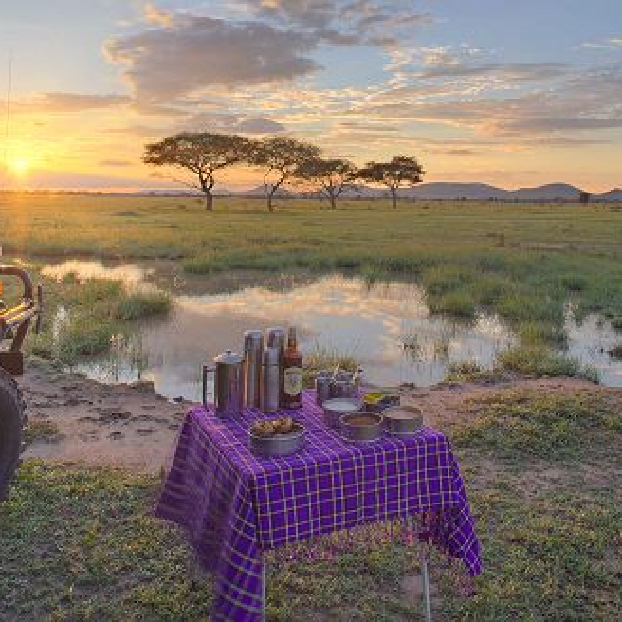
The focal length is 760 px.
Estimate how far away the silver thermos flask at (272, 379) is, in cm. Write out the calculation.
Endpoints: (273, 347), (270, 412)
Actual span: about 31.0 cm
Span in pixels = sqrt((273 - 270)^2 + (412 - 347)^2) = 65 px
Depth = focal length * actual span / span in pixels = 760 * 31.0 / 65 = 362.5 cm
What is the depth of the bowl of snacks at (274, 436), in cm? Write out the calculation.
Endpoints: (249, 436), (304, 436)
Actual span: about 22.7 cm
Span in pixels = 304 - 249 = 55 px
Depth = focal length * actual span / span in pixels = 760 * 22.7 / 55 = 313.7 cm
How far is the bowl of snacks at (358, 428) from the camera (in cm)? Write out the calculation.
Endpoints: (339, 426), (383, 426)
Actual span: about 18.7 cm
Span in pixels = 383 - 339 = 44 px
Depth = focal length * actual span / span in pixels = 760 * 18.7 / 44 = 323.0 cm
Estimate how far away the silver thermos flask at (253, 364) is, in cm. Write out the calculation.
Endpoints: (253, 329), (253, 408)
Actual span: about 38.3 cm
Span in pixels = 408 - 329 = 79 px
Depth = focal length * actual span / span in pixels = 760 * 38.3 / 79 = 368.5 cm
